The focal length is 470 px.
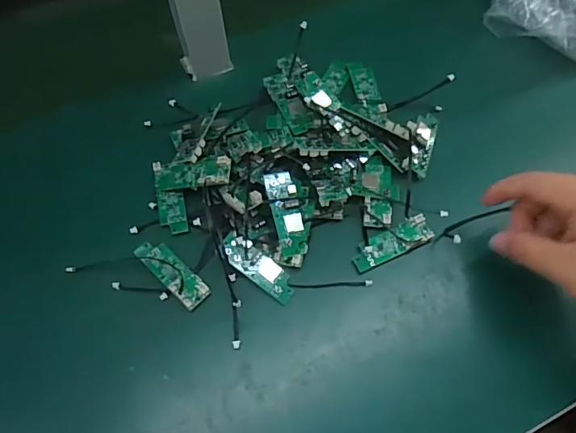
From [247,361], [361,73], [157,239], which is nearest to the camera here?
[247,361]

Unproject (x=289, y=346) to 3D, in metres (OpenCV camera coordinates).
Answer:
(0.001, 0.099, 0.363)

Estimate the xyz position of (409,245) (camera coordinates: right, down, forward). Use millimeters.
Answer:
(100, 24, 391)

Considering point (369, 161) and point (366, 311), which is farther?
point (369, 161)

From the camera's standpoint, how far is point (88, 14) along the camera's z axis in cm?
53.5

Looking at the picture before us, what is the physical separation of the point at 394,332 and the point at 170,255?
189 millimetres

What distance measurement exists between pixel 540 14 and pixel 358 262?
314 mm

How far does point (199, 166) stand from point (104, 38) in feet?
0.842

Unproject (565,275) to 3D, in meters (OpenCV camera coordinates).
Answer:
(0.179, 0.038, 0.305)

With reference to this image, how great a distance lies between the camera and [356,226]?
1.321 feet

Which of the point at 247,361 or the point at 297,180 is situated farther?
the point at 297,180

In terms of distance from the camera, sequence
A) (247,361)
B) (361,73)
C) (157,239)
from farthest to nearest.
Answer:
1. (361,73)
2. (157,239)
3. (247,361)

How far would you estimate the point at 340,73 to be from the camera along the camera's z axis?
0.473 metres

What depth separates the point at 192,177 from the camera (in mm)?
403

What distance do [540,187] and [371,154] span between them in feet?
0.482

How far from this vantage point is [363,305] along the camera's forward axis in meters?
0.375

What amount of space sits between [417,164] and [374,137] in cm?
4.5

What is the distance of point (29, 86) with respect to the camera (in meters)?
0.462

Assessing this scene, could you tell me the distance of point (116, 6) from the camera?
0.558 meters

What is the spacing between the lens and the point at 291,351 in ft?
1.187

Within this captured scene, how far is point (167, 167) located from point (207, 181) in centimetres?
6.0

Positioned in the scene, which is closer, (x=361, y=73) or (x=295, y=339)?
(x=295, y=339)

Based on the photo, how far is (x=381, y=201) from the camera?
0.409 m
